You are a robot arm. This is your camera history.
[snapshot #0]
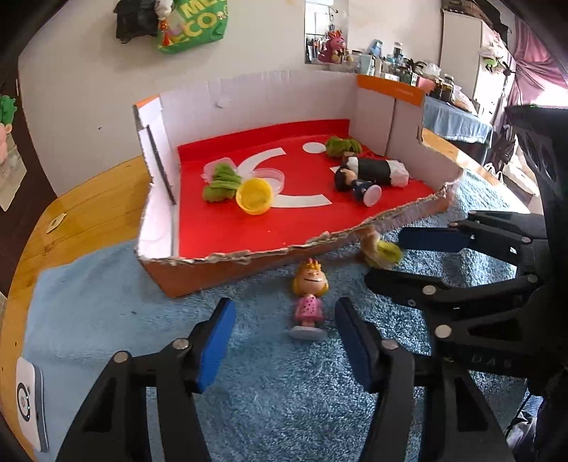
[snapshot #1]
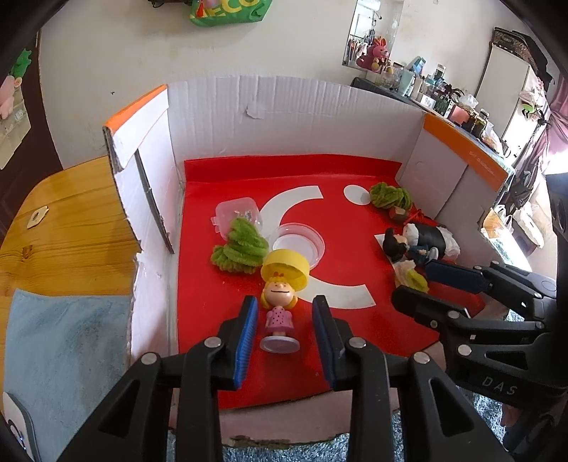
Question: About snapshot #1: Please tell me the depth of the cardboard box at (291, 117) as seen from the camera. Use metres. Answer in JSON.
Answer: {"estimate_m": 0.180}

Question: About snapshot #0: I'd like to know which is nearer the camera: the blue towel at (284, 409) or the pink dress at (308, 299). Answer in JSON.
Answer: {"estimate": "blue towel"}

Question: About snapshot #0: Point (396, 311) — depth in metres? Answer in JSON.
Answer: {"estimate_m": 0.125}

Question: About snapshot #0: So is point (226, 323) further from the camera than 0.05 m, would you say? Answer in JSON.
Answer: {"estimate": true}

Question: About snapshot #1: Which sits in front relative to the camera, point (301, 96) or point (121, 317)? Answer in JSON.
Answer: {"estimate": "point (121, 317)"}

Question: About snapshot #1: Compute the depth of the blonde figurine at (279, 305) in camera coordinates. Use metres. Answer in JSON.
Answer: {"estimate_m": 0.125}

